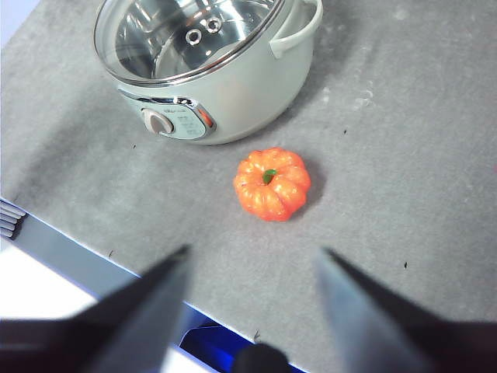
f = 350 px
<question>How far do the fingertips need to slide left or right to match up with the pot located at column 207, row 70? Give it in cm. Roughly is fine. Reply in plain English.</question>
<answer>To line the gripper up with the pot located at column 207, row 70, it needs to move 4 centimetres to the left.</answer>
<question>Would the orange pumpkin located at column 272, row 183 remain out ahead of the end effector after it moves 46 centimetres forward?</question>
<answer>no</answer>
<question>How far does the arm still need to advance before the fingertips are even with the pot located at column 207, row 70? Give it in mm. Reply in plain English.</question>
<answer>The forward distance from the fingertips along the gripper's pointing direction to the pot located at column 207, row 70 is 239 millimetres.</answer>
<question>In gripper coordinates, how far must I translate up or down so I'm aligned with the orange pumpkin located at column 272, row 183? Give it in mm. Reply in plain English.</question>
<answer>The gripper's vertical error to the orange pumpkin located at column 272, row 183, expressed in its own frame, is 57 millimetres down.</answer>
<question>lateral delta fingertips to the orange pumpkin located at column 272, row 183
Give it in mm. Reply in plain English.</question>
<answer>The side-to-side move that centers the gripper on the orange pumpkin located at column 272, row 183 is 19 millimetres to the right.</answer>
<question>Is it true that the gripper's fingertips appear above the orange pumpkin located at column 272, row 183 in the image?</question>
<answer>No.</answer>
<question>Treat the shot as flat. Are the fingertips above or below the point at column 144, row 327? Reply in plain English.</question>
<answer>The fingertips appear above the point at column 144, row 327 in the shot.</answer>
